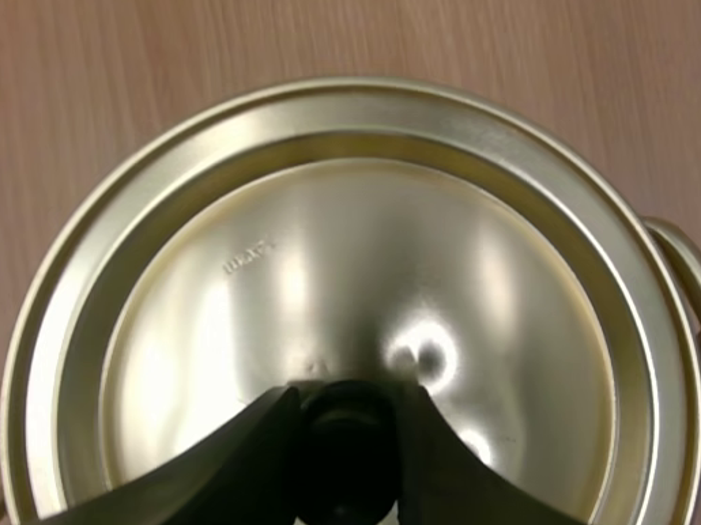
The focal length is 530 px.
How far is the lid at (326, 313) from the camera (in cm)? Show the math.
Real size: about 17.5 cm
Opposite edges: (34, 284), (693, 350)
Size in the image = sqrt((693 - 34)^2 + (350 - 284)^2) = 662 px
Depth = focal length * real size / size in the image = 530 * 17.5 / 662 = 14.0 cm
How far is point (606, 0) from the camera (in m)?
0.256
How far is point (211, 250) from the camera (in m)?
0.148
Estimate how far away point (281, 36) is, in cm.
23.6
